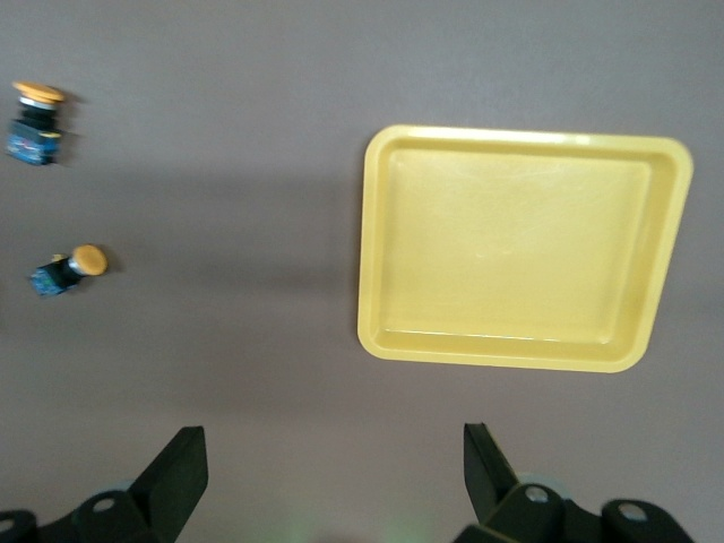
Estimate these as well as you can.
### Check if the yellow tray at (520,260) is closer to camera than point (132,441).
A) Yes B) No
A)

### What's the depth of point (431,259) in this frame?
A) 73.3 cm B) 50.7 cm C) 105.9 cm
B)

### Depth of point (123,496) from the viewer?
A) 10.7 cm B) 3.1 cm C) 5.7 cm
A)

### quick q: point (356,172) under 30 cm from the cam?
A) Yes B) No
B)

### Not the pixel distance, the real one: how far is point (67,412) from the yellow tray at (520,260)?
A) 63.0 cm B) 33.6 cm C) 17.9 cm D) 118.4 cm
A)

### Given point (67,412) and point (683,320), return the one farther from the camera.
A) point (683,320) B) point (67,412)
B)

